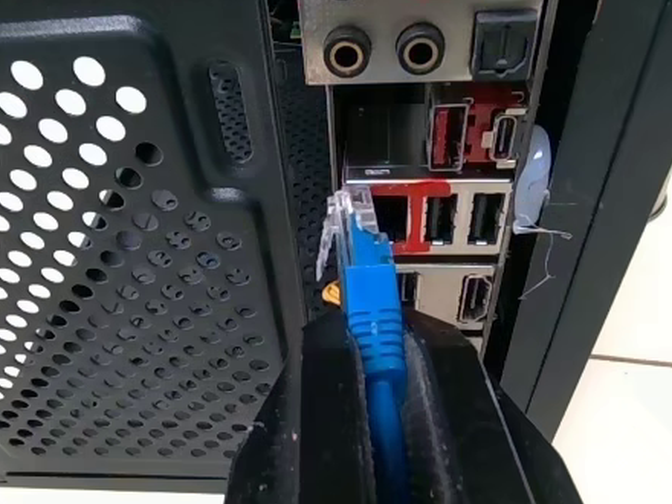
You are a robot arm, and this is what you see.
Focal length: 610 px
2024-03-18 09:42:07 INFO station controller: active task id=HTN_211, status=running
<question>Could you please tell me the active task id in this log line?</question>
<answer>HTN_211</answer>
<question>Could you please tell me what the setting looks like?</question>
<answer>It looks like the back of a black computer case, with a pale surface visible at the edges.</answer>
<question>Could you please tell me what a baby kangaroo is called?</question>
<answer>A joey</answer>
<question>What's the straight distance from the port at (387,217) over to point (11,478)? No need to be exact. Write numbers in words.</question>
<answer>Sixteen centimetres.</answer>
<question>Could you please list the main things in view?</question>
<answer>Blue network cable, computer ports, perforated black panel, black gripper</answer>
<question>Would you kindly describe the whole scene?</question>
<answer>A black gripper holds a blue cable with a clear connector in front of a panel of computer ports. Some of the ports have red markings around them, and there are round audio jacks above. A black panel full of round holes fills the left side.</answer>
